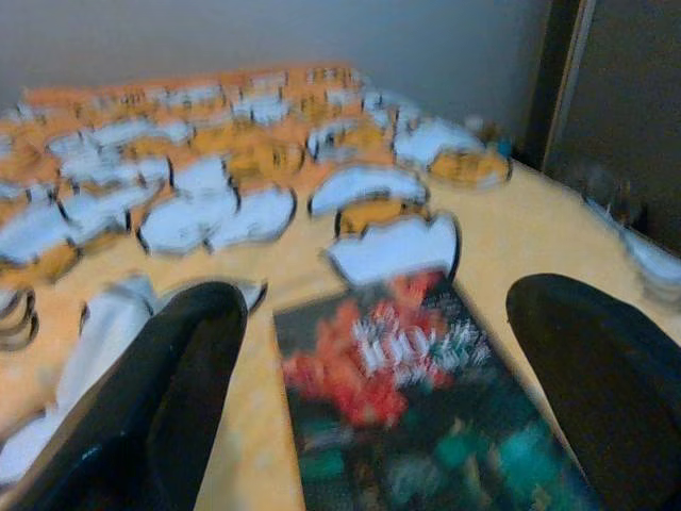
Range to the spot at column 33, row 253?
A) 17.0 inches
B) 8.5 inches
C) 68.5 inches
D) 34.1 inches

A

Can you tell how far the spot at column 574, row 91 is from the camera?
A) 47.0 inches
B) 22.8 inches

A

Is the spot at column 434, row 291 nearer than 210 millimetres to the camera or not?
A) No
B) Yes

A

